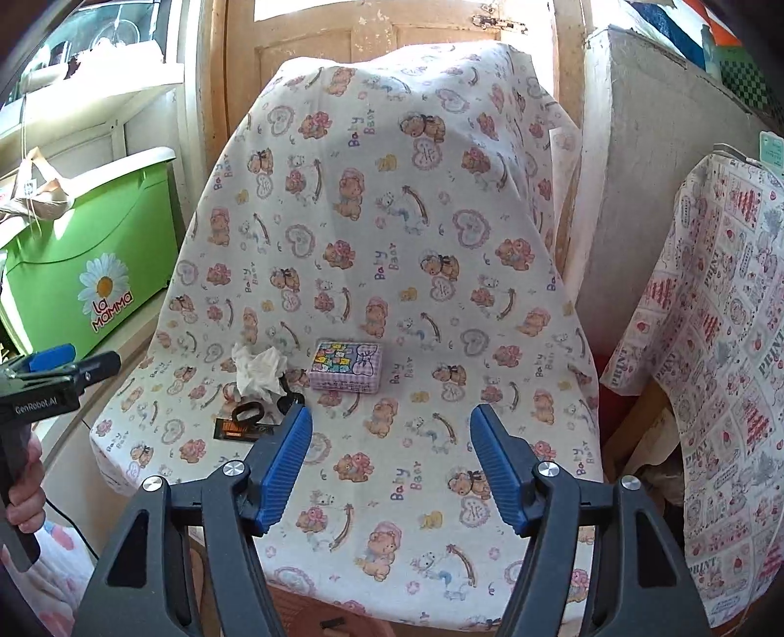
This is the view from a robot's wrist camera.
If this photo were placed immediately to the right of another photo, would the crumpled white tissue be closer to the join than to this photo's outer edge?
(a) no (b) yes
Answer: (b) yes
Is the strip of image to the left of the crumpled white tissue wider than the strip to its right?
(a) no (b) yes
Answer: (a) no
